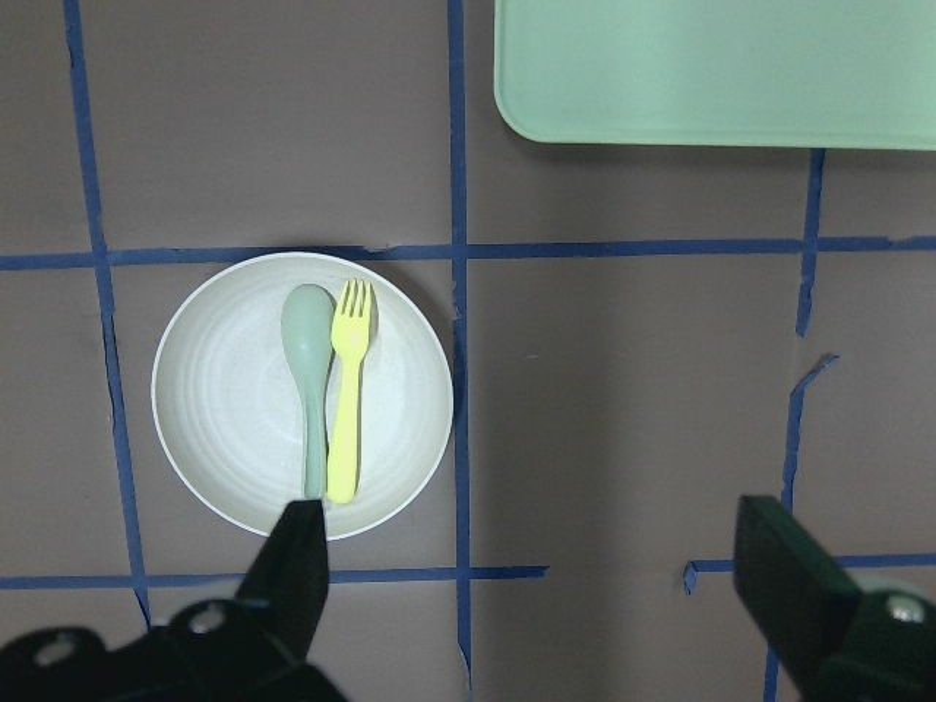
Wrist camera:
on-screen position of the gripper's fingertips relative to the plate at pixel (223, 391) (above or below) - Below
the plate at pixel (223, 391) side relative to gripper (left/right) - Left
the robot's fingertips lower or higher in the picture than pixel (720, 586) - Higher
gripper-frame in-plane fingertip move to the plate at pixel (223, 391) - 197 mm to the left, then 56 mm down
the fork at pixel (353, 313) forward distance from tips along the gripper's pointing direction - 295 mm
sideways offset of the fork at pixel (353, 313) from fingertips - 102 mm to the left
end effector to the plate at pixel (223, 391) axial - 306 mm
